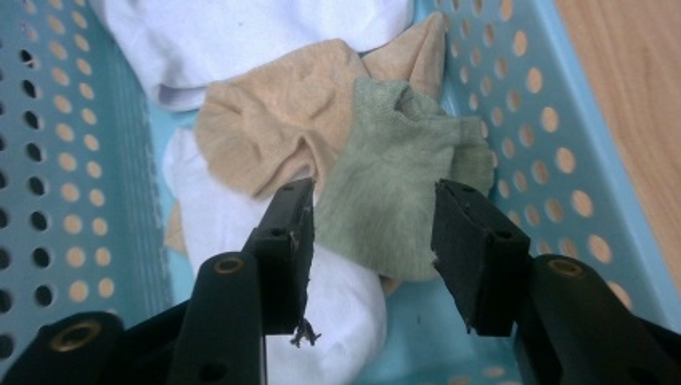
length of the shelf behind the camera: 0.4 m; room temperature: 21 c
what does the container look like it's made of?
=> plastic
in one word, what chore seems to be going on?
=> laundry
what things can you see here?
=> a blue basket with holes, some white, tan and green cloth items that look like socks, a wood-look surface and black gripper fingers.
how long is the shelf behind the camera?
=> 0.4 m
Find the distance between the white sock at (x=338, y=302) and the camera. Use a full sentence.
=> The white sock at (x=338, y=302) appears at a camera distance of 6.1 inches.
